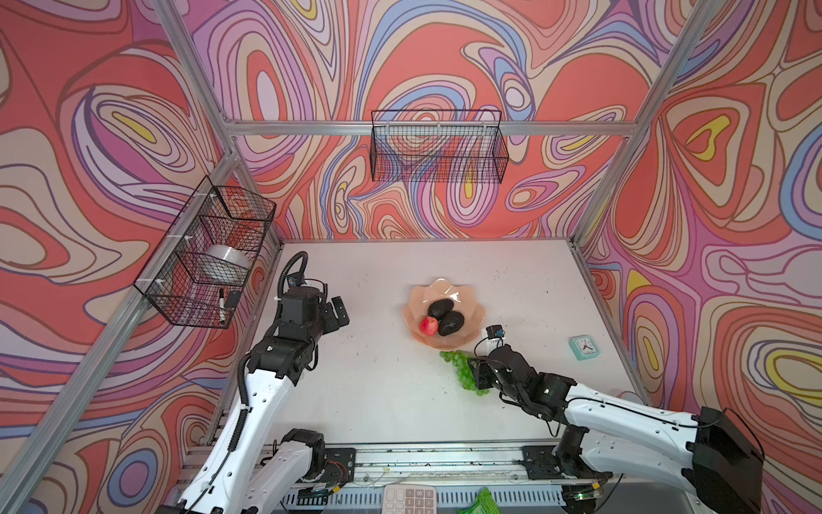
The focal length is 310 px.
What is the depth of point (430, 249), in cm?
125.7
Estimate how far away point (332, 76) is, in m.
0.84
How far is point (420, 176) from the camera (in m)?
1.08
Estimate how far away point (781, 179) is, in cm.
57.2
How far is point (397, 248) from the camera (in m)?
1.25
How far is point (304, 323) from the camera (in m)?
0.55
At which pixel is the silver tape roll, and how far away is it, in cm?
(230, 253), 75.2 cm
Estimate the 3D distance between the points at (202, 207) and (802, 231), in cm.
122.6
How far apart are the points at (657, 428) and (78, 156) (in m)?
1.02
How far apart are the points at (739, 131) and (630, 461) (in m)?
0.70
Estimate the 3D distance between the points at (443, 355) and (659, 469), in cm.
52.2
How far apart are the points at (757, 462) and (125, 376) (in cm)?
106.3
